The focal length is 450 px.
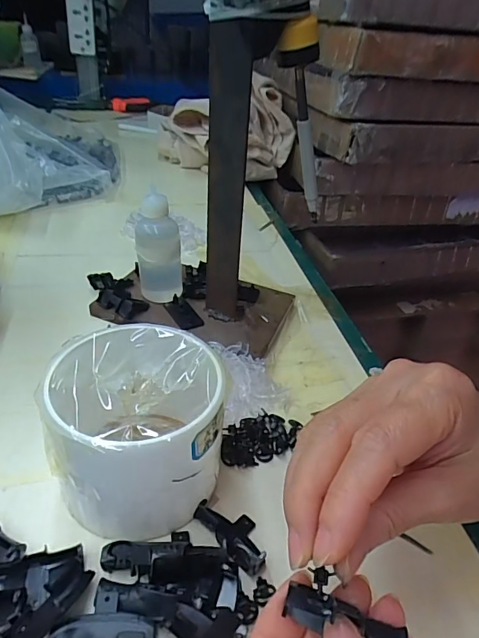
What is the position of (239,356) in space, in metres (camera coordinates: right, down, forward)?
(0.000, 0.027, 0.324)

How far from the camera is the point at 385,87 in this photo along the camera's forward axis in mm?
554

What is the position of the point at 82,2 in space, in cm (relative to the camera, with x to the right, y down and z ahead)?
(-31.2, -63.1, 88.9)

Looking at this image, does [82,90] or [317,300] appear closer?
[317,300]

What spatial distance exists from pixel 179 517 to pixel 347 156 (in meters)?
0.493

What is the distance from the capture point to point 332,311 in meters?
0.407

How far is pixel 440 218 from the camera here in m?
0.715

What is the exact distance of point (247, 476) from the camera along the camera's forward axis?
259 mm

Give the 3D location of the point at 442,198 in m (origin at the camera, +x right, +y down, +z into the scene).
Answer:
(0.308, -0.184, 0.677)

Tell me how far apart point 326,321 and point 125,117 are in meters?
0.765

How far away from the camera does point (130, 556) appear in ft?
0.665

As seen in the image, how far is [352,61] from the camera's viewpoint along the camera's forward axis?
0.540 m

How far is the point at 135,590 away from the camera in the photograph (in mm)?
194

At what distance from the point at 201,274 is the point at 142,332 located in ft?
0.552

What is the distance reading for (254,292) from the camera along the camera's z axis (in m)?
0.399

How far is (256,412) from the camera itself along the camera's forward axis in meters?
0.295

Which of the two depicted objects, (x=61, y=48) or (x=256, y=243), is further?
(x=61, y=48)

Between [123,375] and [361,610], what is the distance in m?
0.140

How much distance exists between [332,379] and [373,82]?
16.22 inches

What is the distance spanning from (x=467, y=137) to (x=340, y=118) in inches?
7.69

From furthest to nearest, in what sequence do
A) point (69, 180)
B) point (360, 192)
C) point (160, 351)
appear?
point (360, 192)
point (69, 180)
point (160, 351)

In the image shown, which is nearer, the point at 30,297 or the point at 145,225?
the point at 145,225

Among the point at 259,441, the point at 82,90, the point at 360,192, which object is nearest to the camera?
the point at 259,441
